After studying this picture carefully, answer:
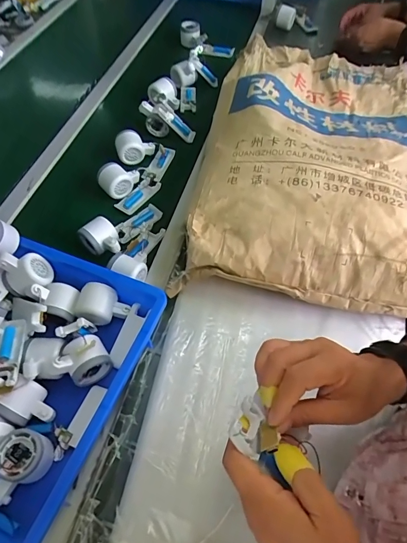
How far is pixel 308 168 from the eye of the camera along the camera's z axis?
2.055 ft

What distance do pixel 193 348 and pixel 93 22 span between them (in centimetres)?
145.9

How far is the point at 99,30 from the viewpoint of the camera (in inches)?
57.45

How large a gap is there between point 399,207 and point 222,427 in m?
0.453

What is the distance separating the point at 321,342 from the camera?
1.024ft

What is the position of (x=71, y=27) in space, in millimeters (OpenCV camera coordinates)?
(-535, -991, 1483)

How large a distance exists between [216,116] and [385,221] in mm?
419

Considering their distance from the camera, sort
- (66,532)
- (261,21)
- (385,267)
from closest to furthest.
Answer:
(66,532) < (385,267) < (261,21)

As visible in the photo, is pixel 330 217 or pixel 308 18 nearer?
pixel 330 217

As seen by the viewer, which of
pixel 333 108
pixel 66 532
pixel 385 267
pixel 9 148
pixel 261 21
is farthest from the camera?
pixel 261 21

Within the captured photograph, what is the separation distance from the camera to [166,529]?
1.482 ft

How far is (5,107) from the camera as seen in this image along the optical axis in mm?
1065

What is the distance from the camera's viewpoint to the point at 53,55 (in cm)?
173.8

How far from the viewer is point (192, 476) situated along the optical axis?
0.488 metres

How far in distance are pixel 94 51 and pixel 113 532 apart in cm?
171.4

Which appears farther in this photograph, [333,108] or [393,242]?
[333,108]

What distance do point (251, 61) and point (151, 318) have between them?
72.1cm

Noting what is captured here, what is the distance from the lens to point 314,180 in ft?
2.015

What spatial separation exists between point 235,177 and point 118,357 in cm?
36.0

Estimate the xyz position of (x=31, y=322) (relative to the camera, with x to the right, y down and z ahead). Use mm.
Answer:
(-252, 74, 535)

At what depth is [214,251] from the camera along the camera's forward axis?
1.923ft

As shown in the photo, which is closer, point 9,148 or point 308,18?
point 9,148

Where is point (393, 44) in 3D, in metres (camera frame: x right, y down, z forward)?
(0.583, -0.695, 1.118)
